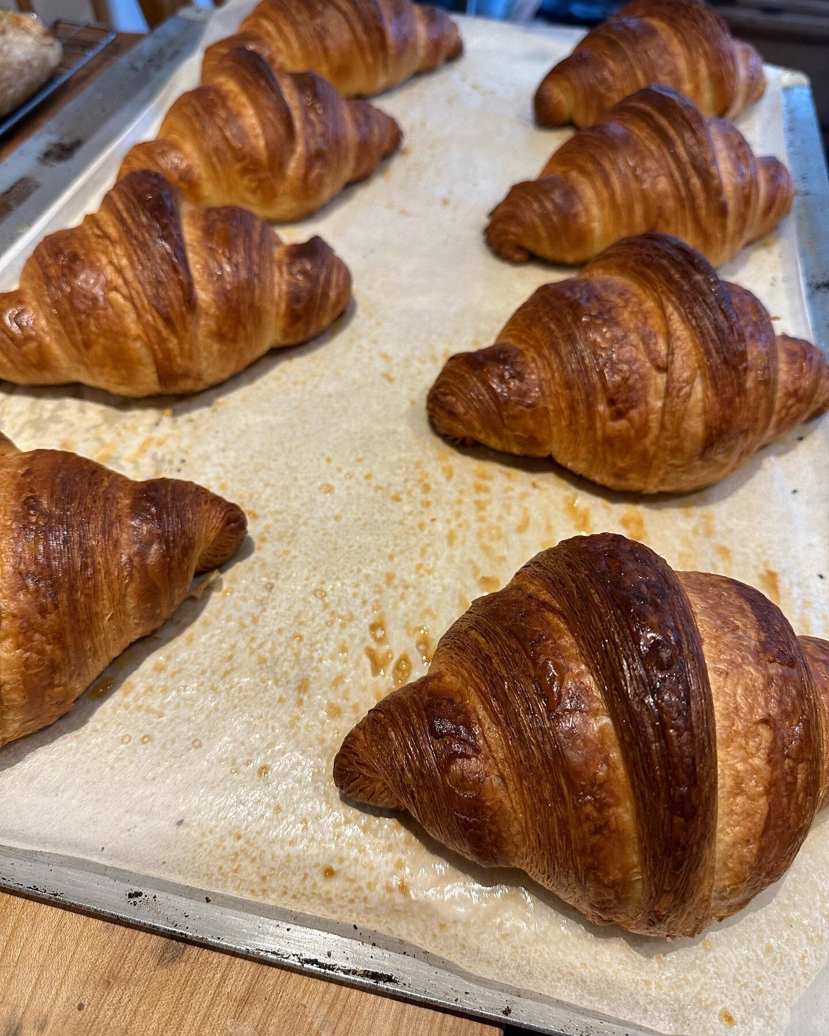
Depth of the croissant at (643, 186) from the viewer? Round it.
0.41 metres
I'm curious how long the croissant at (643, 186) is. Round it.
0.14 metres
